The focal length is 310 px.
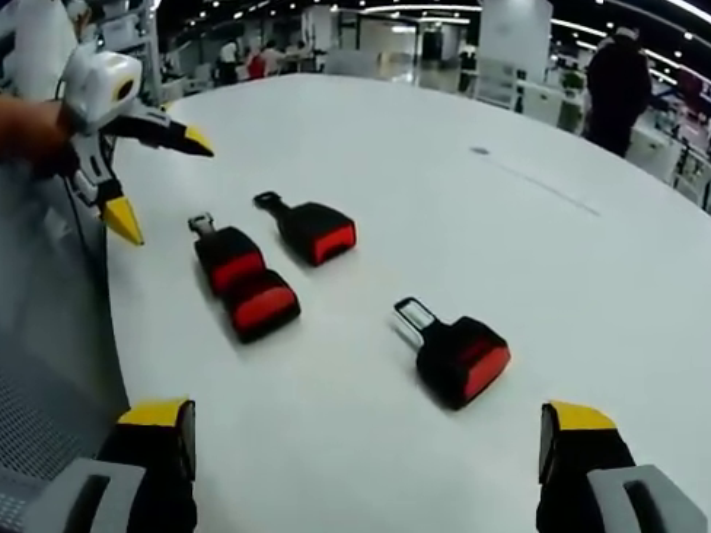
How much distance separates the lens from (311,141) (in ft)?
1.78

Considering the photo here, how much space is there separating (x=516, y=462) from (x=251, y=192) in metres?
0.41

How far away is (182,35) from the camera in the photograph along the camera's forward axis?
402.1 cm

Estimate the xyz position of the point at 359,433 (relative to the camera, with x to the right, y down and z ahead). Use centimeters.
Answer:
(0.2, 10.1, 16.8)

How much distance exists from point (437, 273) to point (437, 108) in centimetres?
73.7

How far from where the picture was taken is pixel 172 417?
86 millimetres

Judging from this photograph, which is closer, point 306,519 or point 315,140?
point 306,519

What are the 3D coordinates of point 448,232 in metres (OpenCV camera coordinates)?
(0.100, -0.037, 0.323)

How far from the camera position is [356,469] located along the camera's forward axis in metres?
0.15

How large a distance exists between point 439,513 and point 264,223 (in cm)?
31.5

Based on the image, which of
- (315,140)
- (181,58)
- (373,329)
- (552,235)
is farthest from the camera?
(181,58)

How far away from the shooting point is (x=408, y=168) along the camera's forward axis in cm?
45.0

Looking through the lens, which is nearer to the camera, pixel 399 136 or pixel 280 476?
pixel 280 476

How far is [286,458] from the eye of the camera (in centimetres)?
15.4

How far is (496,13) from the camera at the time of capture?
3.07 metres

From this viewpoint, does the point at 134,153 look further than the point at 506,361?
Yes

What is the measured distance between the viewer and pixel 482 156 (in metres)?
0.51

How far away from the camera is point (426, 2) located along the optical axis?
402.0cm

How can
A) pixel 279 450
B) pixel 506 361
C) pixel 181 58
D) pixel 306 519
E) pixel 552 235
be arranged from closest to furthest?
1. pixel 306 519
2. pixel 279 450
3. pixel 506 361
4. pixel 552 235
5. pixel 181 58

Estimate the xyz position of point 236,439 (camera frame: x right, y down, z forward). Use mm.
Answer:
(-73, 107, 160)

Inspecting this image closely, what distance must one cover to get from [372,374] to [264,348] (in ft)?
0.26

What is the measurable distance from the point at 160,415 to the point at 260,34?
22.330ft

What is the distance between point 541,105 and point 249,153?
101.69 inches
